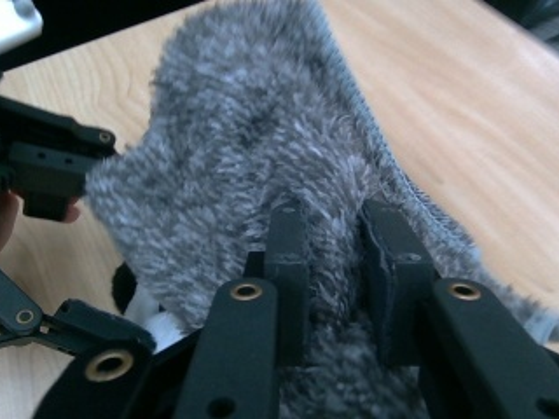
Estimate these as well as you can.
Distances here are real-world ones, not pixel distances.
Euclidean pixel (531, 240)–pixel (439, 196): 2.6 in.
pixel (138, 91) to pixel (371, 358) dist: 12.5 in.
estimated depth of pixel (439, 196): 10.5 in.
viewer distance to pixel (526, 46): 13.4 in.
dist pixel (339, 248) to pixel (37, 103): 13.4 in.
sensor-to-pixel (37, 103) distance: 13.2 in.
